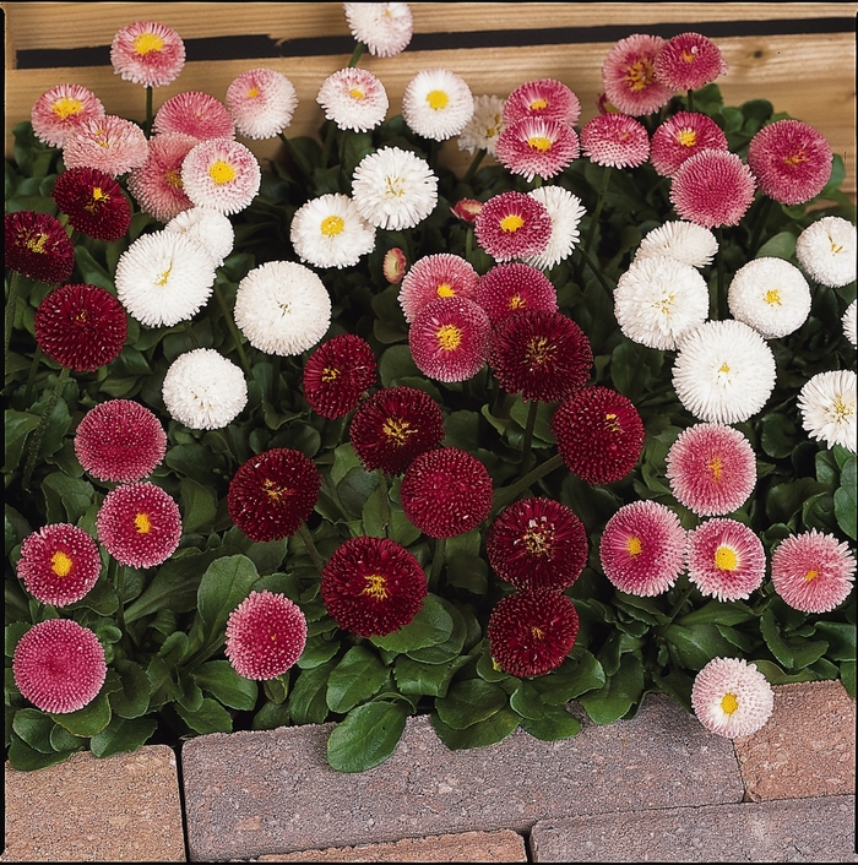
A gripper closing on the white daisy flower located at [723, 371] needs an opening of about 4.0 cm.
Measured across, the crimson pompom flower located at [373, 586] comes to 3.7 cm.
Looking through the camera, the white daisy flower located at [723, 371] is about 60.4 cm away.
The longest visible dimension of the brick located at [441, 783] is 20.9 cm.
